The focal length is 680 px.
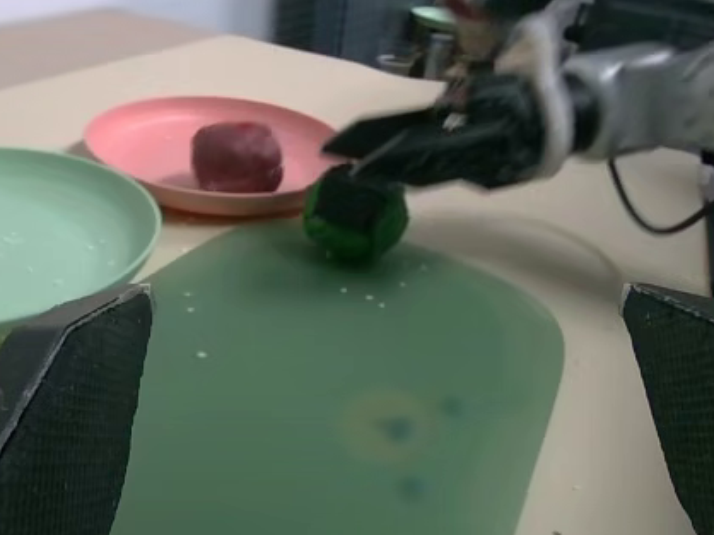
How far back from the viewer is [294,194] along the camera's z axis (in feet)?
1.406

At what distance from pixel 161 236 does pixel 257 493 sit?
0.666ft

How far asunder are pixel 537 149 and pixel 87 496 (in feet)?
1.048

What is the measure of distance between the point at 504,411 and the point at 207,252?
18.6cm

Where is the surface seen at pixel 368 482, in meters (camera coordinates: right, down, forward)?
(0.004, 0.082, 0.258)

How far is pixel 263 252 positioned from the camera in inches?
15.57

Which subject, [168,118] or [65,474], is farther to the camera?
[168,118]

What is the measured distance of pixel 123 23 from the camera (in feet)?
2.887

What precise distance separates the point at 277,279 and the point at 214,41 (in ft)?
1.917

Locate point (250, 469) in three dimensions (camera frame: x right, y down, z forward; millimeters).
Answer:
(-40, 76, 253)

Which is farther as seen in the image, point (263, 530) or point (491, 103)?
point (491, 103)

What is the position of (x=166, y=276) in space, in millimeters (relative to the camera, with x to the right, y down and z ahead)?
(-102, 5, 357)

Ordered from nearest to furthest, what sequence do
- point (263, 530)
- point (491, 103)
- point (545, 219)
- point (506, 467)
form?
point (263, 530)
point (506, 467)
point (491, 103)
point (545, 219)

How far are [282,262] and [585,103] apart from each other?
7.43 inches

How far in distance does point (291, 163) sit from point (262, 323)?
21.3cm

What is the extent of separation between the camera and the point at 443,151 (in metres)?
0.329

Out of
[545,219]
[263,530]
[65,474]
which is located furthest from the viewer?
[545,219]

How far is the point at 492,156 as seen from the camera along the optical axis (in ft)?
1.138

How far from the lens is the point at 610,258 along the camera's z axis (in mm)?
457

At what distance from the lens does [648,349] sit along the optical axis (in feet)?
0.321

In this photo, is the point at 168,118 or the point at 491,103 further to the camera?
the point at 168,118

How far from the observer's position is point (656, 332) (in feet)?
0.312

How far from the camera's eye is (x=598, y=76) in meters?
0.371
